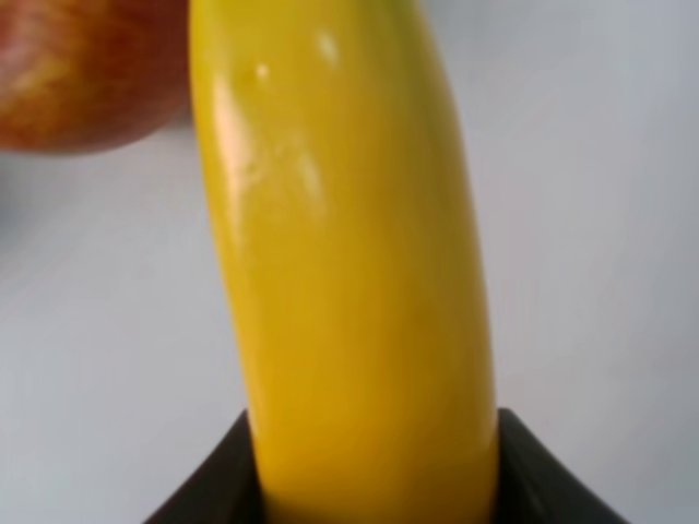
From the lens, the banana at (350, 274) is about 3 inches away.
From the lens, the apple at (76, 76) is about 6 inches away.
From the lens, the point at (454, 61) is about 8 inches away.
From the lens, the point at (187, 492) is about 4 inches away.
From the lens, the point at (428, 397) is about 3 inches away.
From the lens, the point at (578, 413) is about 9 inches away.
